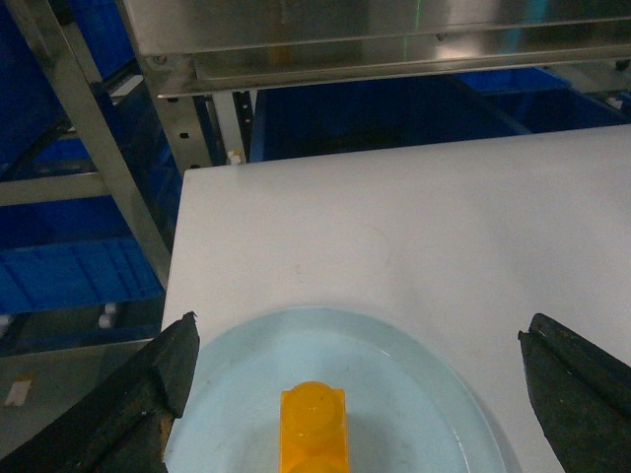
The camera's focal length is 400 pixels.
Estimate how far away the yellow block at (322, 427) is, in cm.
18.2
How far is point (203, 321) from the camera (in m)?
0.27
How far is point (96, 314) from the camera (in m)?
0.85
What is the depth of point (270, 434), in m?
0.21
